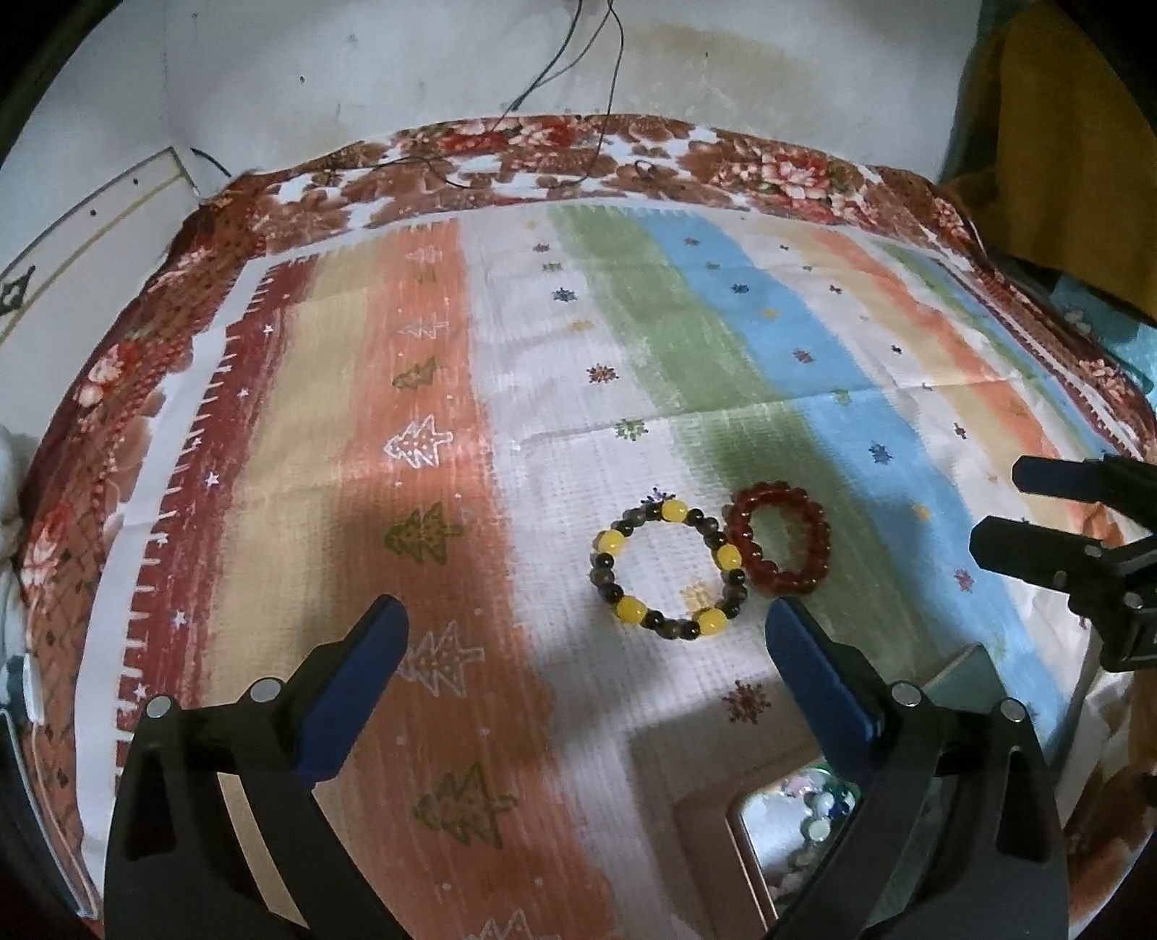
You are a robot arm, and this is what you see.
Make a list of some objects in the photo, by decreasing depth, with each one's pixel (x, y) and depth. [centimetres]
striped cloth: [444, 416], 27.7 cm
red bead bracelet: [766, 575], 22.0 cm
black yellow bead bracelet: [711, 621], 20.1 cm

